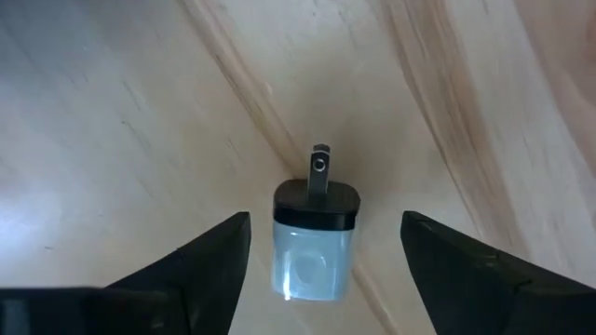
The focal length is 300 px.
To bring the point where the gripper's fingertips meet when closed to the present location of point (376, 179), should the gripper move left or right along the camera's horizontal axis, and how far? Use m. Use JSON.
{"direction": "right", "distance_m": 0.020}

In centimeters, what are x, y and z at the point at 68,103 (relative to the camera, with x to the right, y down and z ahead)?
(-8.8, -2.5, 11.3)

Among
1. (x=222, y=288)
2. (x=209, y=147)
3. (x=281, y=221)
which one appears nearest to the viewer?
(x=222, y=288)

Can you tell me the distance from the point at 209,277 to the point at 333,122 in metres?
0.071

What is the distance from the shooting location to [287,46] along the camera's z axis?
0.107 metres

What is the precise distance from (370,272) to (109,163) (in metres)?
0.118

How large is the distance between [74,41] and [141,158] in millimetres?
47

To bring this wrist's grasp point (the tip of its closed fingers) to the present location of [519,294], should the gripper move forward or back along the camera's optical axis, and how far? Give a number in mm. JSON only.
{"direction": "back", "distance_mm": 53}

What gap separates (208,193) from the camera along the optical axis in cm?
12.3

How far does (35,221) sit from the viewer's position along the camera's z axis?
127 millimetres

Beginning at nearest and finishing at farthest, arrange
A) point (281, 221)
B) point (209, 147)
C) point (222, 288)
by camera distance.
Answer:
point (222, 288) → point (281, 221) → point (209, 147)

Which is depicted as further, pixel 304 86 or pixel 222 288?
pixel 304 86

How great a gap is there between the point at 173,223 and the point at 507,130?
5.45 inches

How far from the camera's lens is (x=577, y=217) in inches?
4.89

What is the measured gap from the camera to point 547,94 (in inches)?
4.36

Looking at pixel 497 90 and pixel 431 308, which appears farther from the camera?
pixel 497 90

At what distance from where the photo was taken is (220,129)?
11.5 centimetres

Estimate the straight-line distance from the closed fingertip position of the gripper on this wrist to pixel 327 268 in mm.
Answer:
17

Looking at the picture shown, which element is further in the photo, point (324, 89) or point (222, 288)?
point (324, 89)

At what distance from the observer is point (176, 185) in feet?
0.400

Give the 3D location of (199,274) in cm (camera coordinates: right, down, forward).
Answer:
(-2.1, 2.2, 6.3)

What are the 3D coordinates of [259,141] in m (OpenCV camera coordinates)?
(-0.016, -0.011, 0.117)

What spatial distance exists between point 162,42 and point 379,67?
0.256 feet

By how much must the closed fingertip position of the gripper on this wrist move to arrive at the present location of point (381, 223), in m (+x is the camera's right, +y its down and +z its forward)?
(0.024, 0.003, 0.016)

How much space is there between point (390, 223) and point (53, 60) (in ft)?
0.469

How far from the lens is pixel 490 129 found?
0.376ft

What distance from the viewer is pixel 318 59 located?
10.8cm
